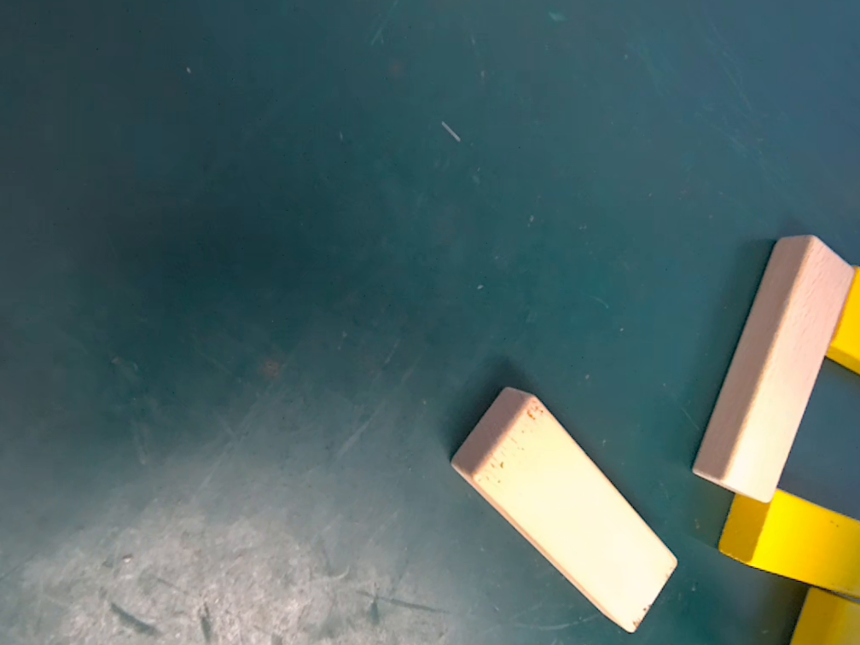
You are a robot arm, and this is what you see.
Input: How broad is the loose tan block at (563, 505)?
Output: Roughly 2.9 centimetres.
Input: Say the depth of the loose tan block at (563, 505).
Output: Roughly 17.2 centimetres.
